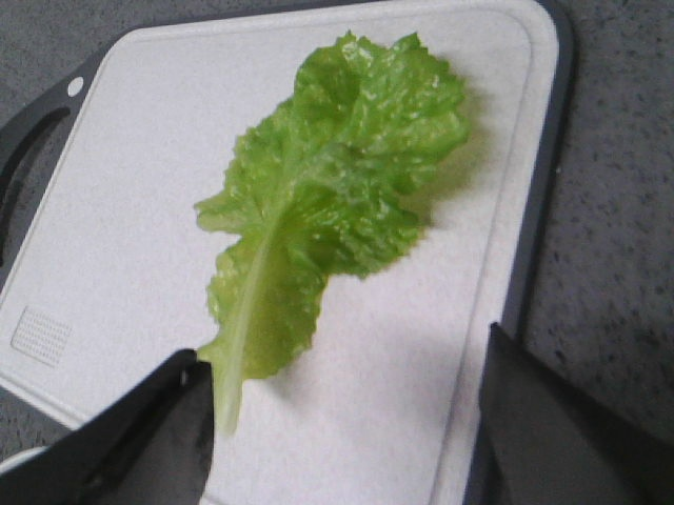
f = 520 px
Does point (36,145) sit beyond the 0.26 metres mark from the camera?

Yes.

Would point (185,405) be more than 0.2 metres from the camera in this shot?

No.

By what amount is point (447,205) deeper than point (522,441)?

0.110 metres.

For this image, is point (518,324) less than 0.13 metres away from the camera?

No.

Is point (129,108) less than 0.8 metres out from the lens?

Yes.

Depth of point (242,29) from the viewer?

0.304 metres.

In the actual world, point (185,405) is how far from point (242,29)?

0.258 metres.

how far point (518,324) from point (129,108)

0.267 metres.

